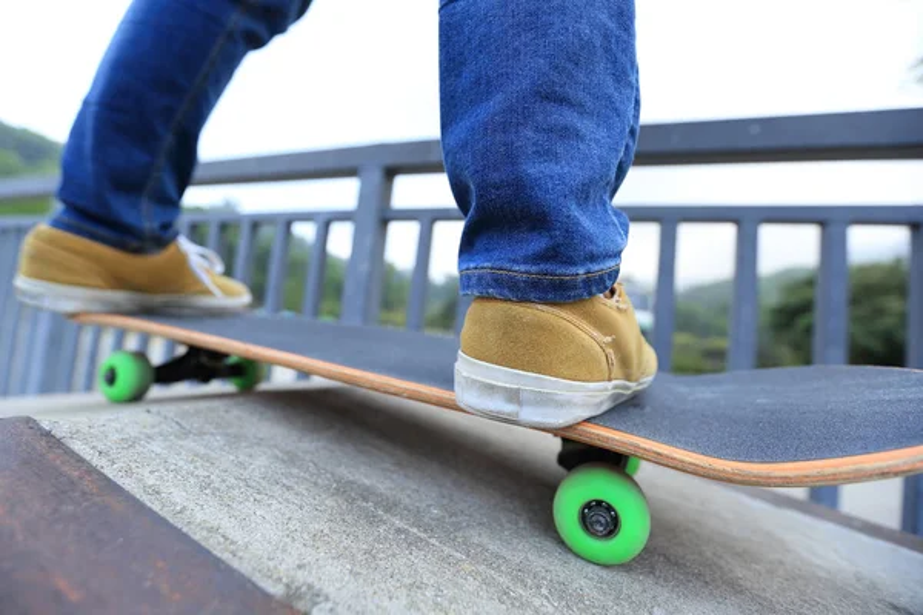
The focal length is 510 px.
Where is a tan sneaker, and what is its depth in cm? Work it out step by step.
Pixel: (122, 277)
Edges: (20, 268), (248, 289)
Apparent size = sqrt((248 - 20)**2 + (289 - 268)**2) = 229 px
True size ~ 27.1 cm
Distance from the camera = focal length * true size / apparent size = 510 * 27.1 / 229 = 60.4 cm
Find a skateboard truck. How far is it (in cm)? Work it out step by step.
Pixel: (177, 369)
Edges: (99, 377), (260, 368)
Apparent size = sqrt((260 - 99)**2 + (377 - 368)**2) = 161 px
True size ~ 20.2 cm
Distance from the camera = focal length * true size / apparent size = 510 * 20.2 / 161 = 64.0 cm
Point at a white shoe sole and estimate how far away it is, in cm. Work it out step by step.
Pixel: (119, 300)
Edges: (17, 294), (245, 306)
Apparent size = sqrt((245 - 17)**2 + (306 - 294)**2) = 228 px
True size ~ 26.3 cm
Distance from the camera = focal length * true size / apparent size = 510 * 26.3 / 228 = 58.8 cm
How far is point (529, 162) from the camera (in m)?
0.347
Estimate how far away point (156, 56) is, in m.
0.547
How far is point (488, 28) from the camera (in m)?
0.357
